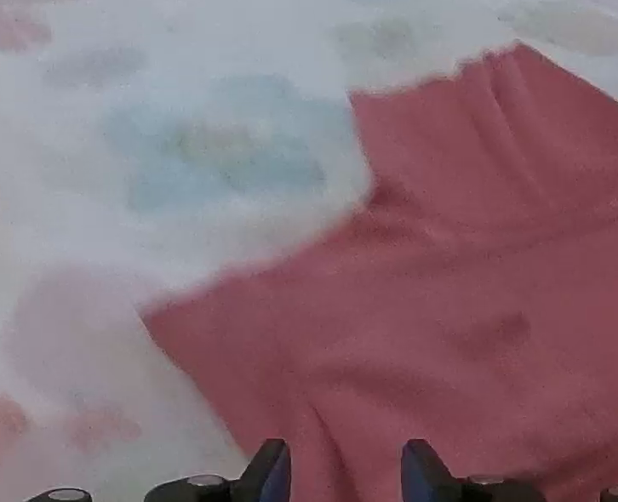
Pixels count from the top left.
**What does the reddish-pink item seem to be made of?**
It seems to be made of soft fabric.

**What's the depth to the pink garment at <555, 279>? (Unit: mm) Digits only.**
288

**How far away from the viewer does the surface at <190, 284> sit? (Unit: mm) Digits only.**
313

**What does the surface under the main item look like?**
It is a pale, whitish surface with soft, blurry patches of blue, pink and green.

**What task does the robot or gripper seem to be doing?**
It seems to be handling a piece of clothing, perhaps to fold it or spread it out.

